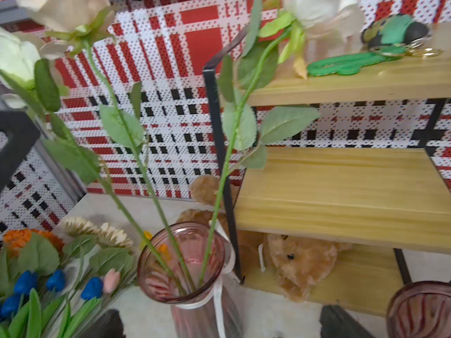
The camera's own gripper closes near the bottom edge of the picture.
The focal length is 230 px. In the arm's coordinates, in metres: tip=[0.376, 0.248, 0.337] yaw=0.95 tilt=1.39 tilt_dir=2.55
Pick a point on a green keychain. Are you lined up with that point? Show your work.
Green keychain: at (349, 64)
Going straight down, the gripper lands: below the picture
Gap right in the picture: about 0.124 m
Gap up in the picture: about 0.192 m
Picture right, in the arm's axes = (cos(yaw), sin(yaw)) = (cos(0.95), sin(0.95)) = (0.582, 0.813)
Picture up, in the arm's axes = (-sin(yaw), cos(yaw)) = (-0.813, 0.582)
Move = gap right * picture right + gap up * picture up = 0.124 * (0.582, 0.813) + 0.192 * (-0.813, 0.582) = (-0.084, 0.213) m
Goal = tip + move = (0.376, 0.248) + (-0.084, 0.213) = (0.292, 0.461) m
Length of the move = sqrt((-0.084)^2 + 0.213^2) = 0.229 m
Lined up (within 0.02 m)? 0.229 >= 0.02, so no
